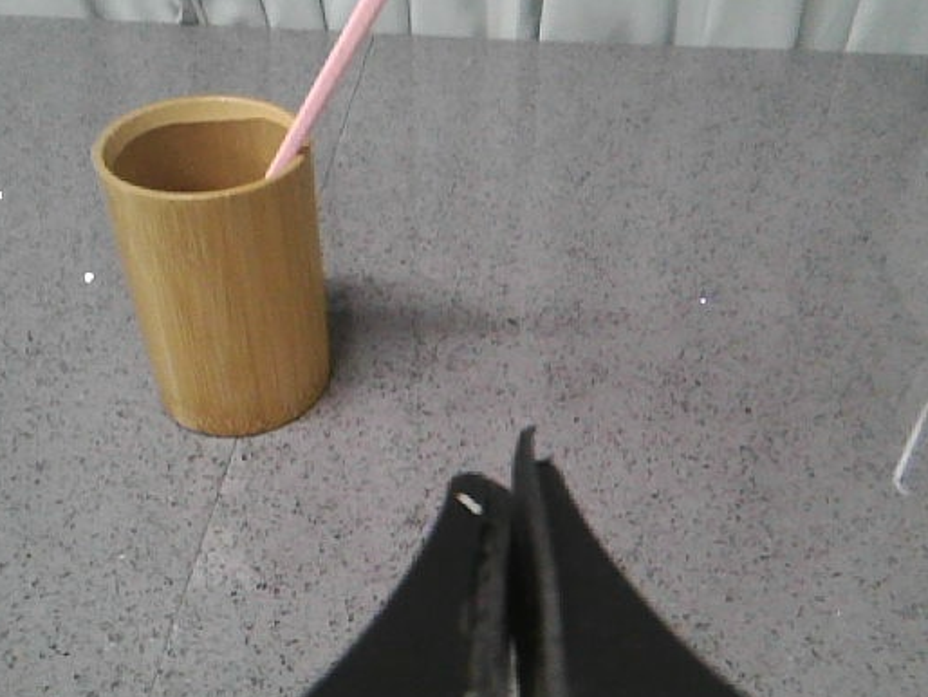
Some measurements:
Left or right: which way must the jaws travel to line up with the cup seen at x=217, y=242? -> left
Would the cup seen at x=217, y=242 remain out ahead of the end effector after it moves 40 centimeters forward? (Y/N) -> N.
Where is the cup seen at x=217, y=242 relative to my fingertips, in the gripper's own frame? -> Left 10.8 centimeters, down 2.9 centimeters and forward 22.3 centimeters.
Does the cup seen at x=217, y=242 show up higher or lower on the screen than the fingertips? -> Higher.
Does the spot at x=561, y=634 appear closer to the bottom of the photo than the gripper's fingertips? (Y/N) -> Y.
